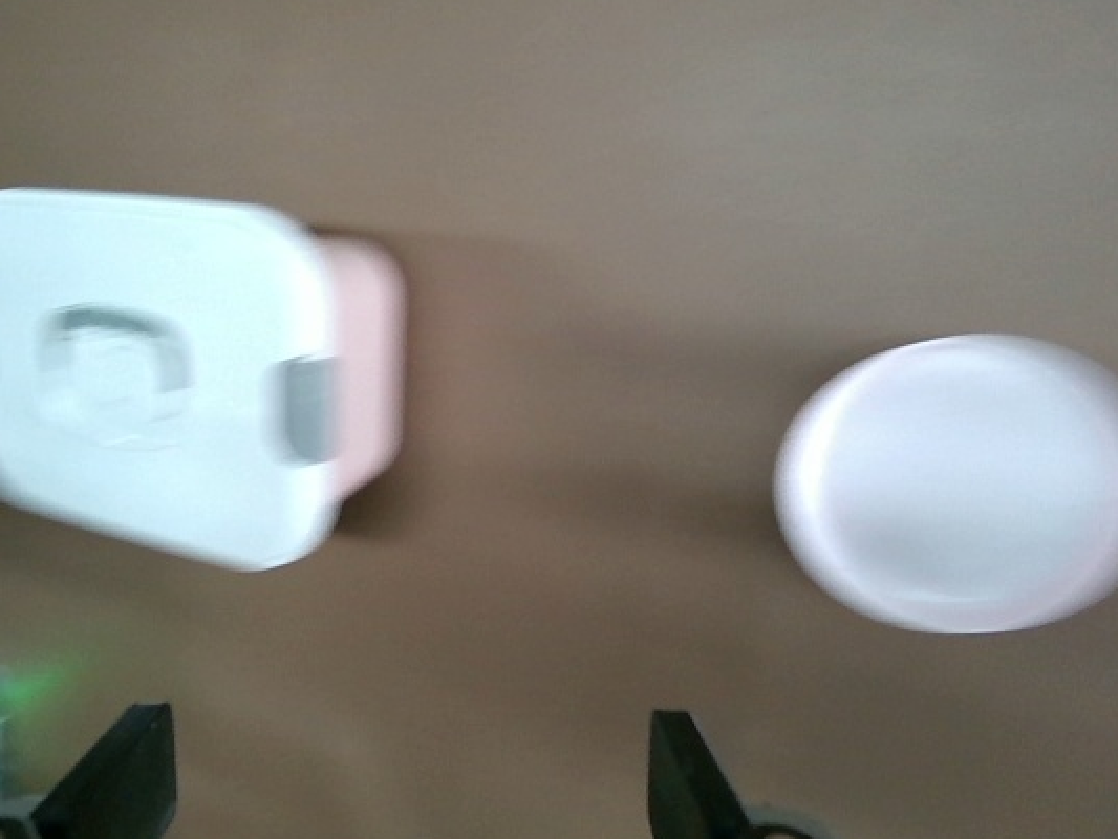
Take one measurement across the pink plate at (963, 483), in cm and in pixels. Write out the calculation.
Physical size ≈ 18.5 cm
Opposite edges: (956, 336), (956, 634)
Size in the image = 634 - 336 = 298 px
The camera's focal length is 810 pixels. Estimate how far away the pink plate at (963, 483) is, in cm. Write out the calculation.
Depth = focal length × physical size / size in the image = 810 × 18.5 / 298 = 50.3 cm
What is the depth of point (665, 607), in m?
0.597
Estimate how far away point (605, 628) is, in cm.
62.3
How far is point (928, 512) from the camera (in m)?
0.503
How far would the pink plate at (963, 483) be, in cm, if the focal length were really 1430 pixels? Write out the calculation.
Depth = focal length × physical size / size in the image = 1430 × 18.5 / 298 = 88.8 cm
